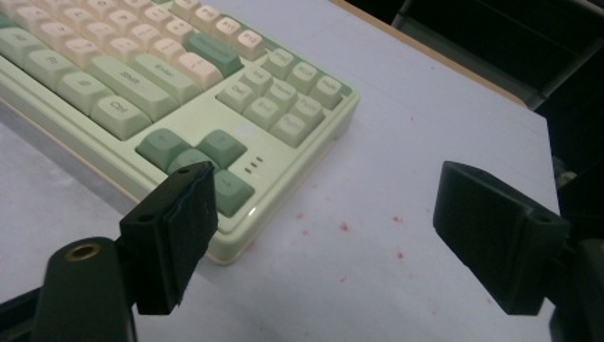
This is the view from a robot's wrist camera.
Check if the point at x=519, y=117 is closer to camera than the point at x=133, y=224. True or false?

false

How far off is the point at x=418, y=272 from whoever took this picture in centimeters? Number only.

17.8

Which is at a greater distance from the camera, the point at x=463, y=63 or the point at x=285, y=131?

point at x=463, y=63

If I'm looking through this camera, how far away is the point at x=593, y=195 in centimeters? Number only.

110.8

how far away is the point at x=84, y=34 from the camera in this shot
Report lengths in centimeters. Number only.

18.1

